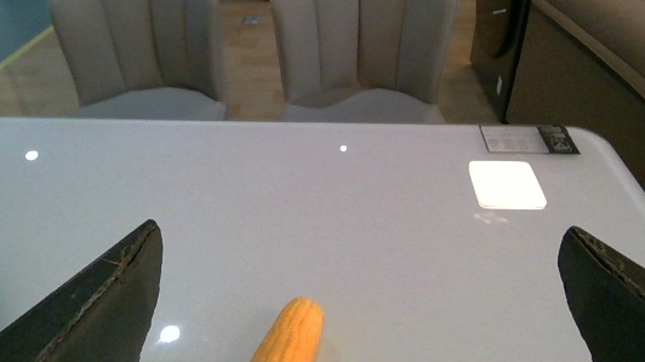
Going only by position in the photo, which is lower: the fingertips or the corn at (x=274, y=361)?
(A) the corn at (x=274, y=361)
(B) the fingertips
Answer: (A) the corn at (x=274, y=361)
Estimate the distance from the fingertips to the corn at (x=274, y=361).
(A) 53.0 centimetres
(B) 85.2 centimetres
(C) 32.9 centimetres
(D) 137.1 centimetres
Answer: (C) 32.9 centimetres
